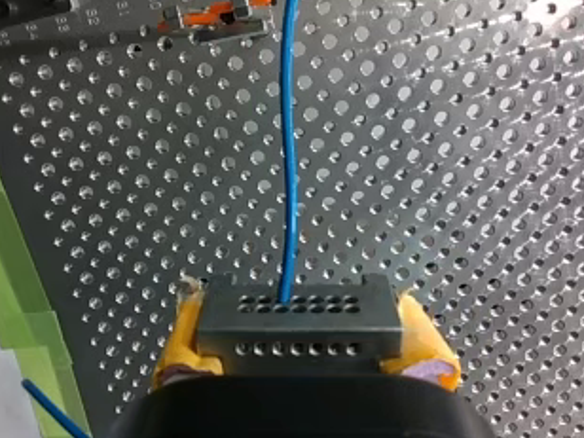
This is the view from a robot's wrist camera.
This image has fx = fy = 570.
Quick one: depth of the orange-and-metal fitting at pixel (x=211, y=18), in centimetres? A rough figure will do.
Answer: Approximately 20 centimetres.
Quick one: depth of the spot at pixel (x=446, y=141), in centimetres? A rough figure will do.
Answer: Approximately 37 centimetres.
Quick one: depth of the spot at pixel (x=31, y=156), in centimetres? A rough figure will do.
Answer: Approximately 38 centimetres.
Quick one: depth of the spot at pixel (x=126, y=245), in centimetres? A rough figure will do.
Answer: Approximately 40 centimetres.
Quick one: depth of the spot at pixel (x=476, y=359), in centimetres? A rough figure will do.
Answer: Approximately 41 centimetres.
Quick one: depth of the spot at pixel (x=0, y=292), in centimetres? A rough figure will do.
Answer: Approximately 41 centimetres.
